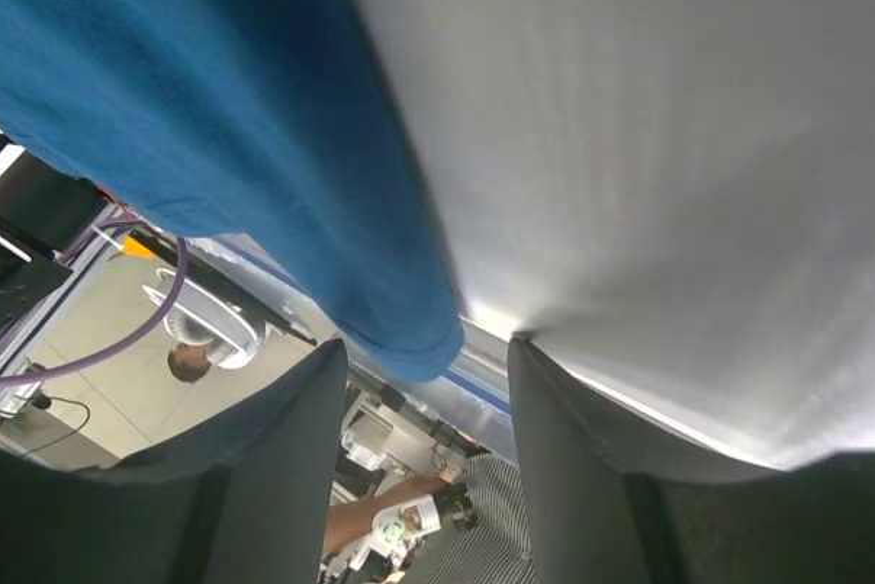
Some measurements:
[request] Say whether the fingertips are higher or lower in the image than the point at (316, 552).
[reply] In the image, the fingertips appear higher than the point at (316, 552).
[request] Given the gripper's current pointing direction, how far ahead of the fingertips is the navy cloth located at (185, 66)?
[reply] Approximately 0.5 cm.
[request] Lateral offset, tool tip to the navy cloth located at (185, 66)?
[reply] That's 3.9 cm to the left.
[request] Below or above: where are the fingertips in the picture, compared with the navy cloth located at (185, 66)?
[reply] In the picture, the fingertips are below the navy cloth located at (185, 66).
